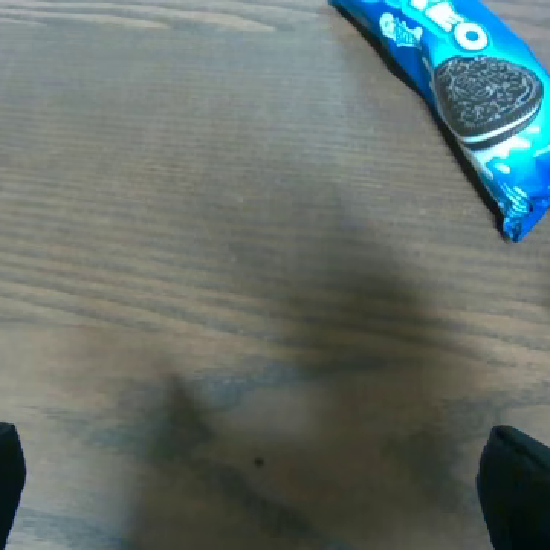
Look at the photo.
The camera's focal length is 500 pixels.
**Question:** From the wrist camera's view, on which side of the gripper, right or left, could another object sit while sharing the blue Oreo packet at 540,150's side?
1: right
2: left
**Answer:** 1

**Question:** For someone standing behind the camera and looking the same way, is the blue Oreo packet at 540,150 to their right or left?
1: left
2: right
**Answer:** 2

